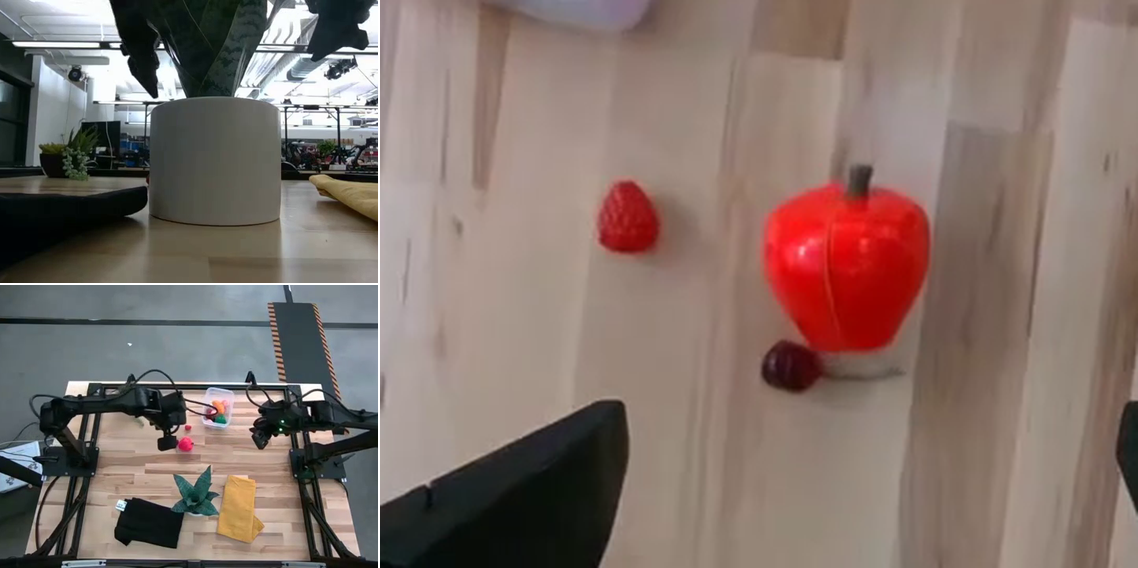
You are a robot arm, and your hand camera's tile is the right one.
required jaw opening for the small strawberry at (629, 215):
2 cm
